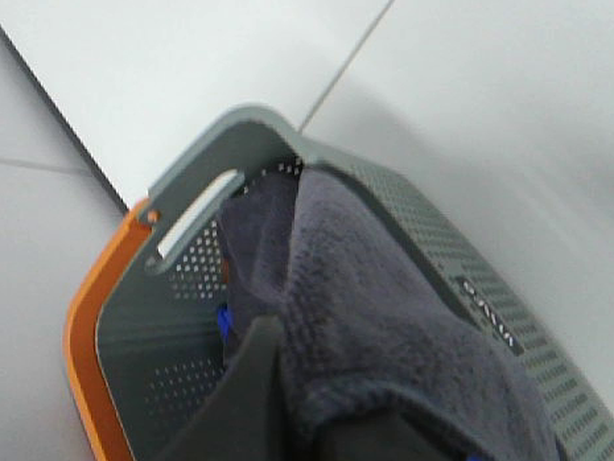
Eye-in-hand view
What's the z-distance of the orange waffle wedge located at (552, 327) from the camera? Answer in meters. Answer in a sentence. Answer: I can't see the orange waffle wedge here.
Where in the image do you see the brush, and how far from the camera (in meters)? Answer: I can't see the brush here.
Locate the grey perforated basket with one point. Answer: (490, 299)
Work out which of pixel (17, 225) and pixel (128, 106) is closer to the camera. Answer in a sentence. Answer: Of pixel (128, 106) and pixel (17, 225), the one nearer the lens is pixel (17, 225).
